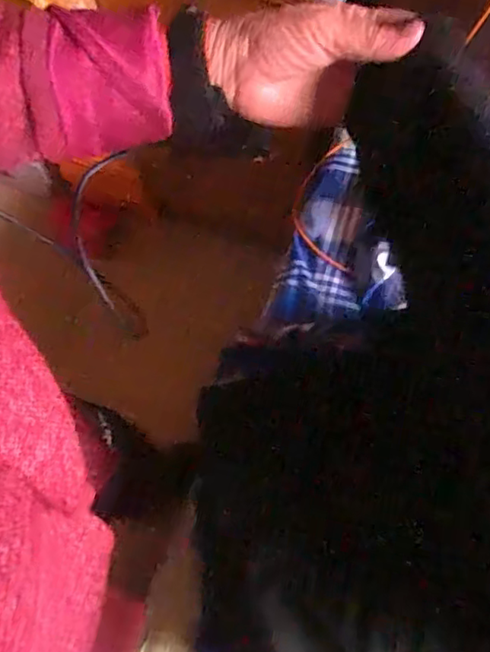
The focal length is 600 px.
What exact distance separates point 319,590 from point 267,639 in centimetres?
6.4

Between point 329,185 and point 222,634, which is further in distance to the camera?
point 329,185

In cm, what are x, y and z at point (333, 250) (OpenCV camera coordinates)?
(12.3, -10.6, 81.2)

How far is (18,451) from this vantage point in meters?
0.171

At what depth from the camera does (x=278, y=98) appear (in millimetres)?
342

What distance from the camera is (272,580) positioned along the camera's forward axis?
25.30 inches

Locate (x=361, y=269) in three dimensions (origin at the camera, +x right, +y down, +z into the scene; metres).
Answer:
(0.155, -0.076, 0.775)

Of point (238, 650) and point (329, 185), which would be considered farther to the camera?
point (329, 185)

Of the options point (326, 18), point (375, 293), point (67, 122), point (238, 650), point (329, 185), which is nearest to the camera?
point (326, 18)

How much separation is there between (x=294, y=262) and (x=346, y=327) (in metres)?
0.116

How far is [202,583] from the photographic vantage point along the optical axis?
25.77 inches

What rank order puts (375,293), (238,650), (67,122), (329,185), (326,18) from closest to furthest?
(326,18) → (67,122) → (238,650) → (375,293) → (329,185)

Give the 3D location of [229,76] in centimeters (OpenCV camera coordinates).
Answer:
(-0.9, -14.5, 33.4)

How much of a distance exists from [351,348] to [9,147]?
471 millimetres

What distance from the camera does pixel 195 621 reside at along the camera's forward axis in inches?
25.21

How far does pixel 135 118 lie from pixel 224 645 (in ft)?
1.646

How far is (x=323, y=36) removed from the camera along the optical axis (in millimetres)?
309

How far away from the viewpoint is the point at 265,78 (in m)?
0.330

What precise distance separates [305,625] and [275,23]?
542 millimetres

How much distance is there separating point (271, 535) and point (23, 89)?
505 millimetres

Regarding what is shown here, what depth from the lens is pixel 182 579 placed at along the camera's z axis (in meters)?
0.661

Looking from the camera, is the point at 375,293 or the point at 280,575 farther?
the point at 375,293

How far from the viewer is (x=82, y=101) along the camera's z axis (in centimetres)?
33.7
